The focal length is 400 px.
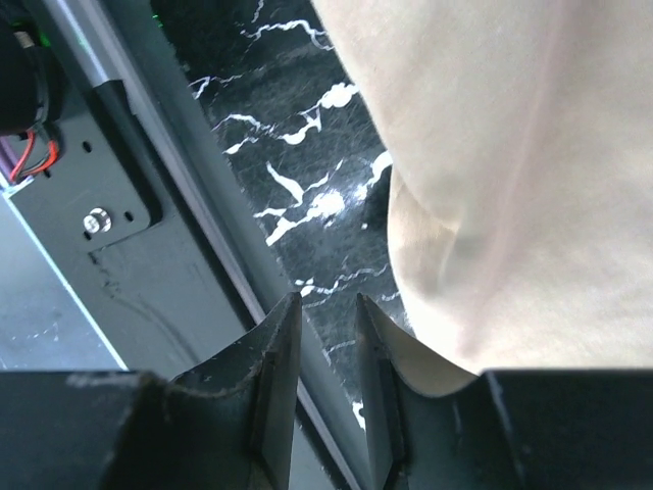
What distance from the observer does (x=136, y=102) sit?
202 millimetres

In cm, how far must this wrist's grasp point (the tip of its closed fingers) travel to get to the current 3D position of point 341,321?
6.5

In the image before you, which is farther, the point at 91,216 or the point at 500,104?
the point at 91,216

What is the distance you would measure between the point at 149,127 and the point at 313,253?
0.352 feet

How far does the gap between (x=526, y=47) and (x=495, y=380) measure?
0.136 metres

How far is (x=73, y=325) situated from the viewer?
0.292 metres

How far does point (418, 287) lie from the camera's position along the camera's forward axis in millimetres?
179

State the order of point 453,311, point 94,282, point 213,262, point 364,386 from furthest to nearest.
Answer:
point 94,282 > point 213,262 > point 453,311 > point 364,386

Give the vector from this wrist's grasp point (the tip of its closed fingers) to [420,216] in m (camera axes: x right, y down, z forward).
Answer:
(0.039, -0.033, 0.018)

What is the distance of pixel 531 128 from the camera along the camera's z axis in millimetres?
142

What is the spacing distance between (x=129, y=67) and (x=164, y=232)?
8.6 centimetres

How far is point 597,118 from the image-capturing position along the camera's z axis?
0.440 ft

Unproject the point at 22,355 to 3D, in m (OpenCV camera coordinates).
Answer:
(-0.265, 0.092, 0.340)

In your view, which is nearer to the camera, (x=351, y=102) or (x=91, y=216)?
(x=351, y=102)

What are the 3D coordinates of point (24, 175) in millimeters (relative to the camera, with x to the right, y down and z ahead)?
(-176, -43, 228)

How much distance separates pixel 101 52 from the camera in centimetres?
19.3

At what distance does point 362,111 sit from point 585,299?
0.388 ft

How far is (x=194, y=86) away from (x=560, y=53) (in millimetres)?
147

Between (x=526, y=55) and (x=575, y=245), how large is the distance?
0.073m

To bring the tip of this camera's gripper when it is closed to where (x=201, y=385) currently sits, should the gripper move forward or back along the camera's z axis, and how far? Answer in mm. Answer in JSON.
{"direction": "back", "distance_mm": 81}

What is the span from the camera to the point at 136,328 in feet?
0.874

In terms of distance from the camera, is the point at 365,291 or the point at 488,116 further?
the point at 365,291

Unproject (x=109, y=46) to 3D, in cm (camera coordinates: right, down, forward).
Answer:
(-10.9, -10.0, 19.5)

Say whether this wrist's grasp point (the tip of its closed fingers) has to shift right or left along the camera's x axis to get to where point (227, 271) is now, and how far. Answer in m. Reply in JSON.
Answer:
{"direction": "left", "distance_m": 0.057}

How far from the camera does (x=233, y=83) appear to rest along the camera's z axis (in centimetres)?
17.4

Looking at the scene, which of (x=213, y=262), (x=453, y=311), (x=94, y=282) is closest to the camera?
(x=453, y=311)

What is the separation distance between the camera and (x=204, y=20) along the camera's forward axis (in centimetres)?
16.6
